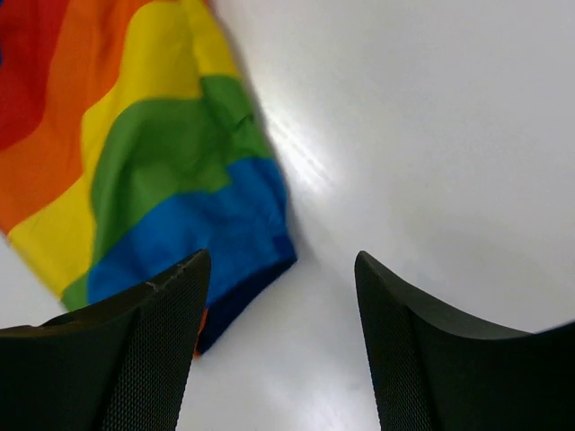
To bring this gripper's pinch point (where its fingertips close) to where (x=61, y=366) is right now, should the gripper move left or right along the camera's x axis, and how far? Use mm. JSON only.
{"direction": "left", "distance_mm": 32}

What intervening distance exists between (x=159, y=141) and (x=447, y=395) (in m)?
0.240

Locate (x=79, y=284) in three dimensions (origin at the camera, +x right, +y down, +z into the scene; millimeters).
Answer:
(-181, 56, 298)

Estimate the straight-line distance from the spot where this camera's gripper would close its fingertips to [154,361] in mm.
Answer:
67

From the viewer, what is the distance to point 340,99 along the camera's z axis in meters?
0.272

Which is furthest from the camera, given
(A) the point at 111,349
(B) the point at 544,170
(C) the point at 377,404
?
(B) the point at 544,170

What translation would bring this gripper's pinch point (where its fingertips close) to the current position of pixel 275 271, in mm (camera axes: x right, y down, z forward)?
(-8, 23, 126)

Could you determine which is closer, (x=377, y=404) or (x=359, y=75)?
(x=377, y=404)

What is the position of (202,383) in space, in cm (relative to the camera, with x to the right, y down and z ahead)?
(-7.8, 14.3, 30.6)

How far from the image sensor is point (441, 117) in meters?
0.258

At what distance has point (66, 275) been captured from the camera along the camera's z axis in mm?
303

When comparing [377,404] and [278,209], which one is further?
[278,209]

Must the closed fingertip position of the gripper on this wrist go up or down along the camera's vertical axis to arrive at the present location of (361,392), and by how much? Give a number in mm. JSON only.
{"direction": "down", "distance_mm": 119}

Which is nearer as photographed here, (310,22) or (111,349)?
(111,349)

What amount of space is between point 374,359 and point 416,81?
0.717 feet

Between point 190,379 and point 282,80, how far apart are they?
0.265 meters

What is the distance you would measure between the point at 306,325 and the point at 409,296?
0.203 m

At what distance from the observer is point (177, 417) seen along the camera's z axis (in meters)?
0.111

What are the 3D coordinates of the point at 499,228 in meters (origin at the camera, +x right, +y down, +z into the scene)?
(0.150, 0.007, 0.253)

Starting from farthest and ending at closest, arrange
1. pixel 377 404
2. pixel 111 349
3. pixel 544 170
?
pixel 544 170, pixel 377 404, pixel 111 349

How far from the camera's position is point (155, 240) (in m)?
0.243

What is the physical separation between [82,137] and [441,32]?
11.62 inches

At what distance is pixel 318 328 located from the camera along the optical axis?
28.4cm

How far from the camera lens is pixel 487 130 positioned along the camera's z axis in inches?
9.91

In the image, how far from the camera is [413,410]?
0.076 meters

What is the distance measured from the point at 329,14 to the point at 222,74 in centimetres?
9.6

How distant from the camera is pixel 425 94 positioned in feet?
0.850
